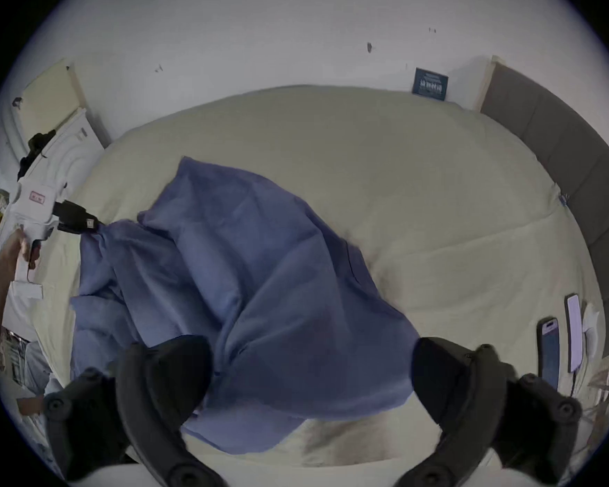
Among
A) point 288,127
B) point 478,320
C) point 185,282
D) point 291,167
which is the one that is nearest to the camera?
point 478,320

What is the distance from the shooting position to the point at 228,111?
537mm

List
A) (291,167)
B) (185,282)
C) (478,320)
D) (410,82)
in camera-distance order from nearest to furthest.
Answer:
1. (478,320)
2. (185,282)
3. (291,167)
4. (410,82)

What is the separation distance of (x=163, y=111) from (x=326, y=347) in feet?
4.231

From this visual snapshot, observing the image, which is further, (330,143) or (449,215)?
(330,143)

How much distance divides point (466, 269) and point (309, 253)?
209 millimetres

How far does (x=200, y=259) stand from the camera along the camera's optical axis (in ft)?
0.785

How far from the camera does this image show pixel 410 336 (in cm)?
17.8

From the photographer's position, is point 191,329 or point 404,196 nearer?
point 191,329

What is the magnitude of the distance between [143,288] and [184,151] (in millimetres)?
348

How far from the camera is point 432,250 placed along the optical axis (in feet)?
0.716

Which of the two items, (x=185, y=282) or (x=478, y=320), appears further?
(x=185, y=282)

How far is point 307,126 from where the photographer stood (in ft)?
1.311

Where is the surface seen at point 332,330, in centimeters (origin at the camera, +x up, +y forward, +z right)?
(-8.7, 18.5, 2.8)

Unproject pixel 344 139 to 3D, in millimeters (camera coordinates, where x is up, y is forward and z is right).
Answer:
(208, 355, 77)

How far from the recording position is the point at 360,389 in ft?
0.497

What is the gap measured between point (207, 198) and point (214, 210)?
0.034 m

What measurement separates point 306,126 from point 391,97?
1.407 ft

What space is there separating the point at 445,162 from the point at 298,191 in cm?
30.3

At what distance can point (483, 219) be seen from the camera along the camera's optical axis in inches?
9.14

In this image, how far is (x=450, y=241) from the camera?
22.1cm

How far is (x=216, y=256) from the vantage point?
0.784 ft

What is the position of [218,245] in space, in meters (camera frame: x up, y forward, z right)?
(-0.002, 0.249, -0.115)
